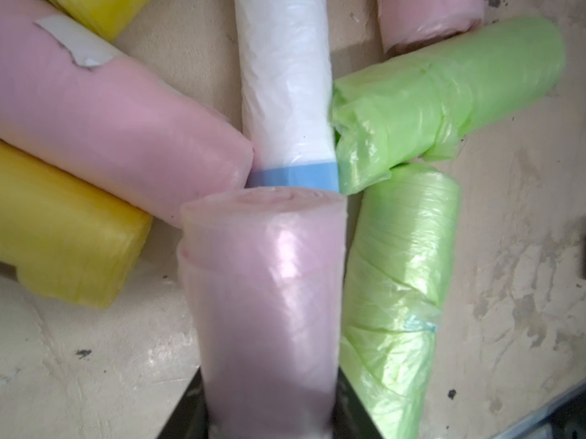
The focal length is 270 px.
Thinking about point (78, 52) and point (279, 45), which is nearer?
point (78, 52)

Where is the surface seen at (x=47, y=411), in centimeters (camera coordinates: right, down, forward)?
(-12.5, 9.2, 12.8)

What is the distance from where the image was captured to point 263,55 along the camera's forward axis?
114 millimetres

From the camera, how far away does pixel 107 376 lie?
0.444ft

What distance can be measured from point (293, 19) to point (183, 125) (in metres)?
0.07

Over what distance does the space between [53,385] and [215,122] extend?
14.8 cm

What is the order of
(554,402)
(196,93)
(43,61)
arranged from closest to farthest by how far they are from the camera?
(43,61) → (196,93) → (554,402)

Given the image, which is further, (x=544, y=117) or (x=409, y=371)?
(x=544, y=117)

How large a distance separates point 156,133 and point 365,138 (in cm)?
8.7

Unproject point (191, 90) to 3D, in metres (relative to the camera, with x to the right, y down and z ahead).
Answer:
(-0.053, -0.062, 0.133)

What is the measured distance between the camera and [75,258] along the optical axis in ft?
0.30

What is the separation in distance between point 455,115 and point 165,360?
7.45 inches

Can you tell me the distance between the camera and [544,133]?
0.725 feet

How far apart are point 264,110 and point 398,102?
0.06m

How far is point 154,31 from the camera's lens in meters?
0.12

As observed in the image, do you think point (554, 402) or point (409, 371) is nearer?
point (409, 371)

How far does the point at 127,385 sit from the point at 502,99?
241mm

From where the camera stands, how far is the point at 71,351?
129 millimetres

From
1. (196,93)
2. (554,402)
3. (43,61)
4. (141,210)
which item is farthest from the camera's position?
(554,402)

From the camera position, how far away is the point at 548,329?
24.4 centimetres

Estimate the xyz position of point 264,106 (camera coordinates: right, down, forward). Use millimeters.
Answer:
(-13, -46, 116)

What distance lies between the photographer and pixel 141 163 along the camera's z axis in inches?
3.62

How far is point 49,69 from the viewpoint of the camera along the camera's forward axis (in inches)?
3.13
